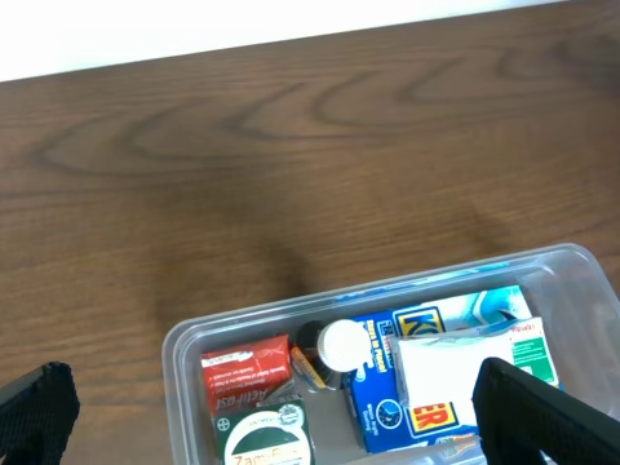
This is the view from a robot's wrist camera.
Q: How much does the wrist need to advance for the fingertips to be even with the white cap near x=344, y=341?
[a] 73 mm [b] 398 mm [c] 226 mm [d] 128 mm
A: [d]
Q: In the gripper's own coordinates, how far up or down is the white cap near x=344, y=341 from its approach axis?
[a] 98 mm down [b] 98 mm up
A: [a]
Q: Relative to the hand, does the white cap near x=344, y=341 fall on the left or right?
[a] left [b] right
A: [b]
